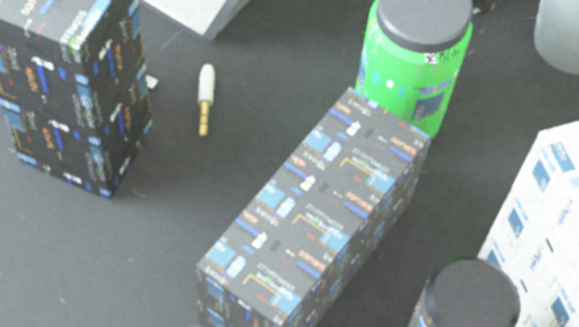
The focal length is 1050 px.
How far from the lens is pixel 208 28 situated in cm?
81.7

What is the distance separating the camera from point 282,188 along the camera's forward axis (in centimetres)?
66.9

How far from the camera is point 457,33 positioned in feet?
2.241

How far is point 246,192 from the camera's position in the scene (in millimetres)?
775

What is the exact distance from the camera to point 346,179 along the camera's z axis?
26.56 inches

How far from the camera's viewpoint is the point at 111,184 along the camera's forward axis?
2.465 feet

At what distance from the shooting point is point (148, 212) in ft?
2.502
